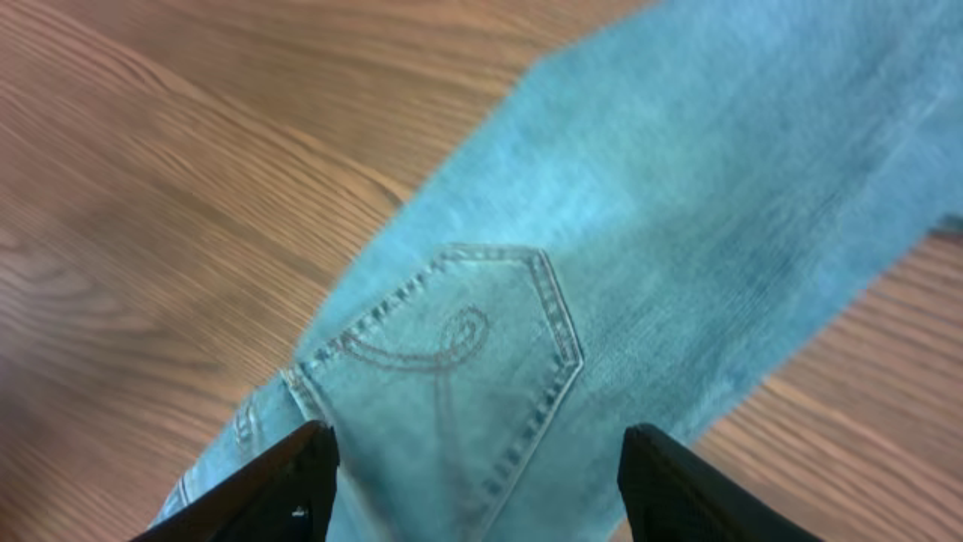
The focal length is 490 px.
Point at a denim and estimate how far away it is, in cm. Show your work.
Position in the image: (707, 170)
Edges: (459, 148), (710, 422)
Apparent span = √((710 - 459)² + (422 - 148)²) = 372 px
Physical span ≈ 20.8 cm
Distance = focal length · physical span / apparent span = 490 · 20.8 / 372 = 27.4 cm
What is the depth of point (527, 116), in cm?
26.7
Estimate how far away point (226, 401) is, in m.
0.323
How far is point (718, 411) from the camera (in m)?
0.270
